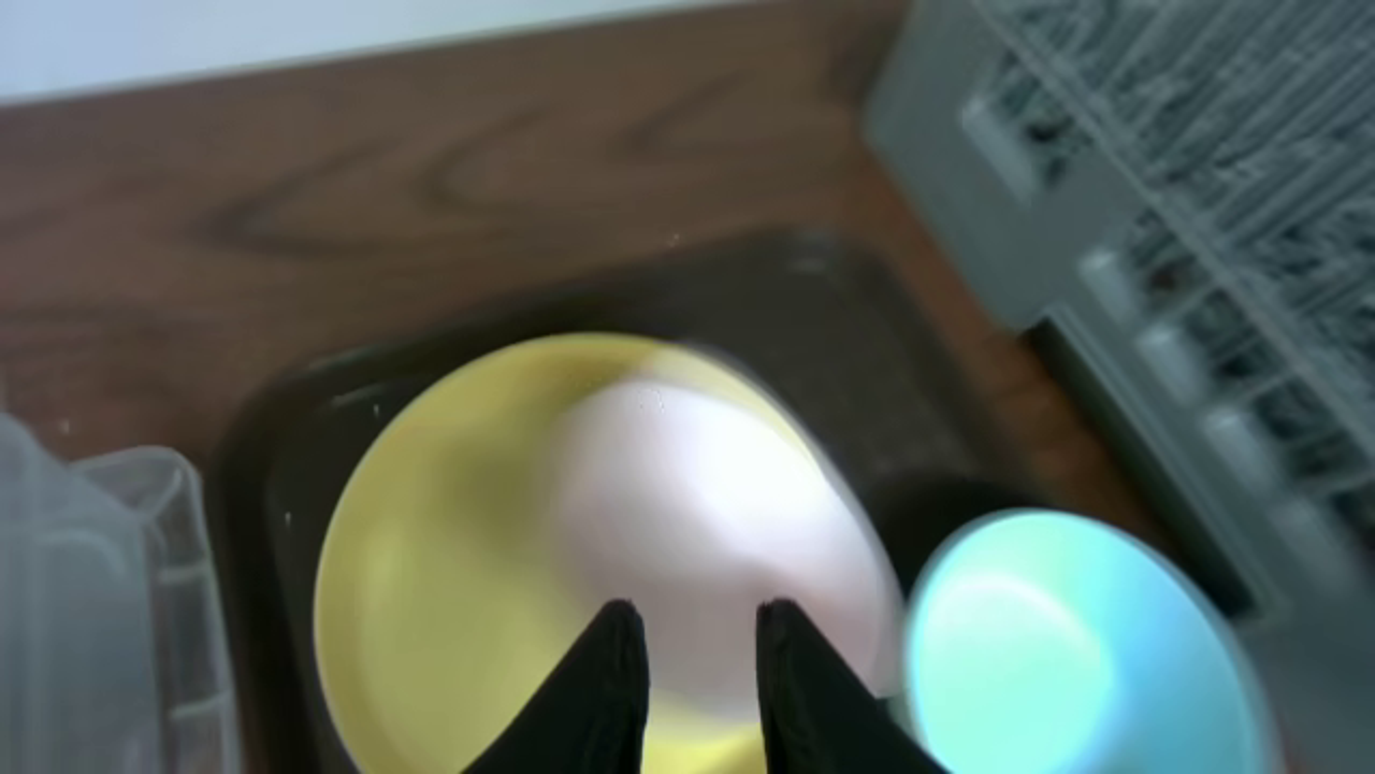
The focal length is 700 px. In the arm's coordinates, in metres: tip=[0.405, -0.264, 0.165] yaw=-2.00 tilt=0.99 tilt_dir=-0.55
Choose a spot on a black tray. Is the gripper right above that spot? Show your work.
Black tray: at (780, 297)
Going straight down, the gripper lands at: (602, 725)
Error right in the image ≈ 0.071 m
Error up in the image ≈ 0.185 m
Image right, in the arm's axes = (cos(yaw), sin(yaw)) = (cos(-2.00), sin(-2.00)) = (-0.416, -0.909)
Image up, in the arm's axes = (-sin(yaw), cos(yaw)) = (0.909, -0.416)
Move = error right · image right + error up · image up = 0.071 · (-0.416, -0.909) + 0.185 · (0.909, -0.416) = (0.139, -0.141) m
Goal = tip + move = (0.405, -0.264) + (0.139, -0.141) = (0.544, -0.405) m
Length of the move = √(0.139² + (-0.141)²) = 0.198 m
Lined up (within 0.02 m)? 0.198 ≥ 0.02, so no
